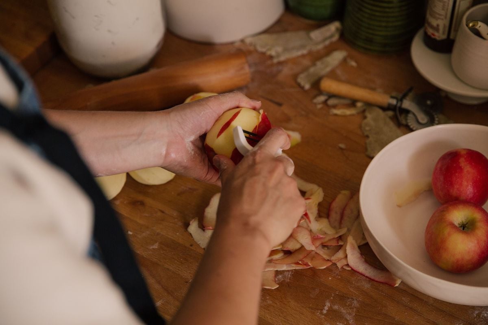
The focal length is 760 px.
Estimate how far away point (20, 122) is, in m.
0.610
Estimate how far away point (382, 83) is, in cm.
114.4
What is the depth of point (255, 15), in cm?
121.9
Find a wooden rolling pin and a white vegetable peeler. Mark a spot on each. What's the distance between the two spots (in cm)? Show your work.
Wooden rolling pin: at (161, 85), depth: about 108.5 cm
White vegetable peeler: at (244, 141), depth: about 84.5 cm
Difference across the image: about 14.7 cm
Depth difference = 108.5 - 84.5 = 24.0 cm
Distance = sqrt(difference across the image^2 + depth difference^2) = sqrt(14.7^2 + 24.0^2) = 28.1 cm
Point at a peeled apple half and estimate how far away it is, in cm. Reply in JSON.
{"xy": [152, 176], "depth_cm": 102.0}
